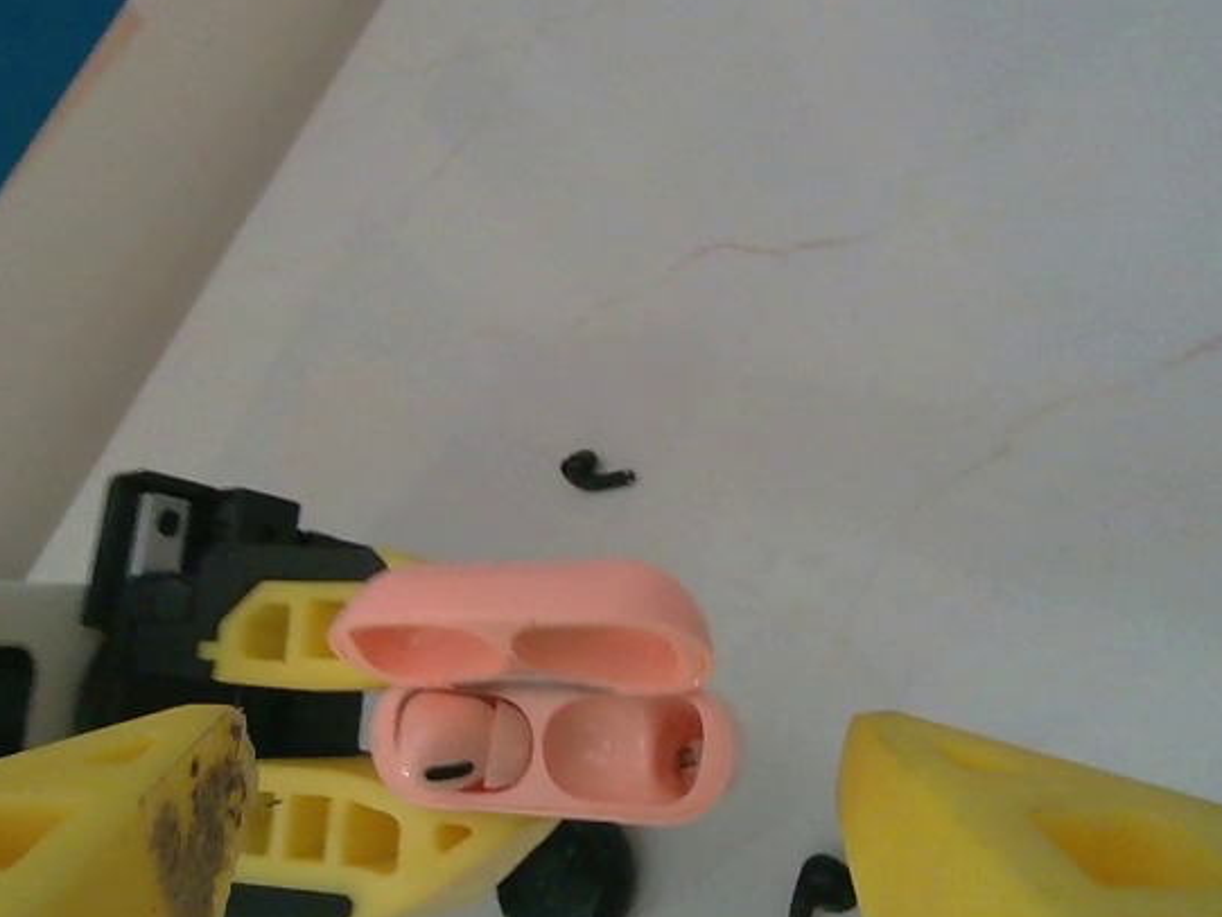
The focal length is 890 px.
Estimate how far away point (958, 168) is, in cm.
33.6
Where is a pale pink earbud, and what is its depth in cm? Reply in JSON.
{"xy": [457, 739], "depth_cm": 13.9}
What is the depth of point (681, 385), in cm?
36.6
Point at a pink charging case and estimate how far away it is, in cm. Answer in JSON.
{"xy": [543, 699], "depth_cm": 13.7}
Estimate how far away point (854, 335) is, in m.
0.330
